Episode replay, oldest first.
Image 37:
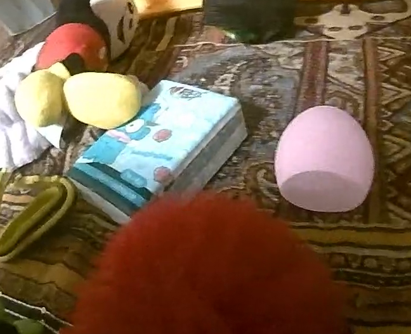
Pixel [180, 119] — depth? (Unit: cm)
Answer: 17.4cm
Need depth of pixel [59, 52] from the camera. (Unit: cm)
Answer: 19.3cm
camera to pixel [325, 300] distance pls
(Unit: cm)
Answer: 7.7cm
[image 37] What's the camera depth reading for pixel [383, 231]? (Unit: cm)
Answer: 13.9cm
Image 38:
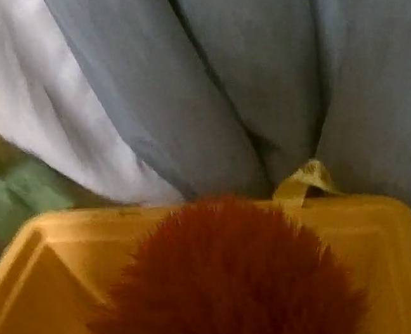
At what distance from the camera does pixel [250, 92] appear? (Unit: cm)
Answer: 27.1cm
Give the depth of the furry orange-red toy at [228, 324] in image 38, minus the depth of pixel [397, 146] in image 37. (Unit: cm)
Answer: -9.0cm
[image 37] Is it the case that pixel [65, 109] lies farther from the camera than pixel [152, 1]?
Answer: no
